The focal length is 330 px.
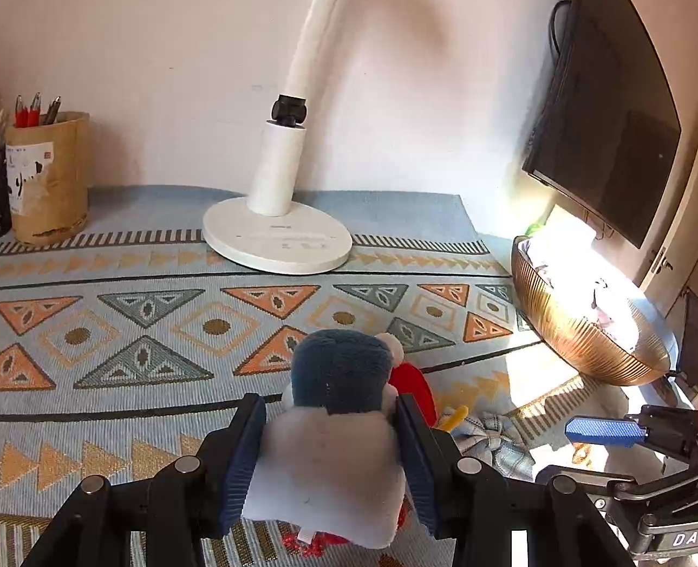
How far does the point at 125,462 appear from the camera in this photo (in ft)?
0.371

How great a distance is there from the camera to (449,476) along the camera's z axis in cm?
6.7

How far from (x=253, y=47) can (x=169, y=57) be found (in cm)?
9.4

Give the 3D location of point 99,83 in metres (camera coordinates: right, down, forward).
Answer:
(-0.262, -0.229, 0.237)

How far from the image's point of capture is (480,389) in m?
0.235

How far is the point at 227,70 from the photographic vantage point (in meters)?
0.300

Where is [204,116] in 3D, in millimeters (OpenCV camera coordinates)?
(-159, -195, 321)

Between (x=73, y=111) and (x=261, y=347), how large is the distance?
0.320 m

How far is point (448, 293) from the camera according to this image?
1.155 feet

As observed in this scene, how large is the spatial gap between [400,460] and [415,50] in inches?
18.50

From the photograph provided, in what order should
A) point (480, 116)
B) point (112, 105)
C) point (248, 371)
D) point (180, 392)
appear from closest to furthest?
point (180, 392)
point (248, 371)
point (112, 105)
point (480, 116)

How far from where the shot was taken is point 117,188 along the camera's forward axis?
1.030ft

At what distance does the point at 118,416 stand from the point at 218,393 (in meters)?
0.058

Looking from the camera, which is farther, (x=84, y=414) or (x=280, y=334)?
(x=280, y=334)

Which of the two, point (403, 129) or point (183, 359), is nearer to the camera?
point (183, 359)

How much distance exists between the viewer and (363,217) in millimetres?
447

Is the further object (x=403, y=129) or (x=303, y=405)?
(x=403, y=129)

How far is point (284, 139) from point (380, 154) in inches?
7.19

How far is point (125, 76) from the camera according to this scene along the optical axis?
24.9 cm

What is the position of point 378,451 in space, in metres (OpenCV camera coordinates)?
(0.010, 0.050, 0.090)

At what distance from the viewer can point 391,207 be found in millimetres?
478

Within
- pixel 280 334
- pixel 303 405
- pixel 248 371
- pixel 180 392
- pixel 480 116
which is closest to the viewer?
pixel 303 405

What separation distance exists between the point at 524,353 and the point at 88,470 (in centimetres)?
35.9
